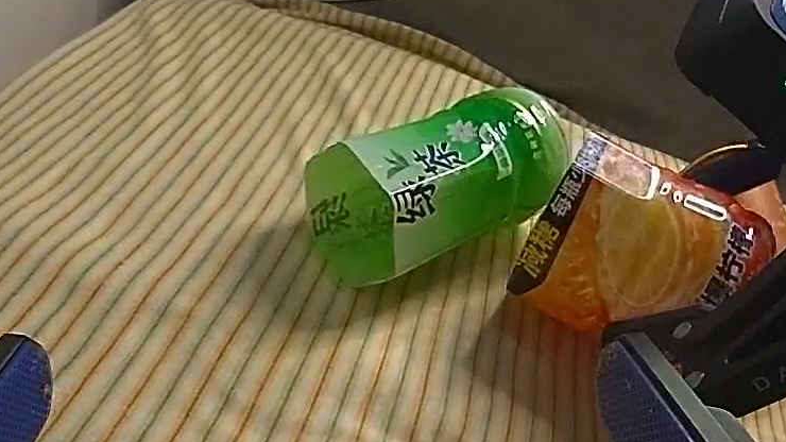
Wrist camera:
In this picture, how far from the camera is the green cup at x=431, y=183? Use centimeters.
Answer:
about 24.6cm
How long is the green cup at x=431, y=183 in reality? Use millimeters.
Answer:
about 122mm
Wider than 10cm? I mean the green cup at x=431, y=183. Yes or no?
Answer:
no
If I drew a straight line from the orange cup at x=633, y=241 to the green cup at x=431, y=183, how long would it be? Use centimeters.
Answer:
about 8.1cm
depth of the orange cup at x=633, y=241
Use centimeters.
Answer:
about 22.6cm
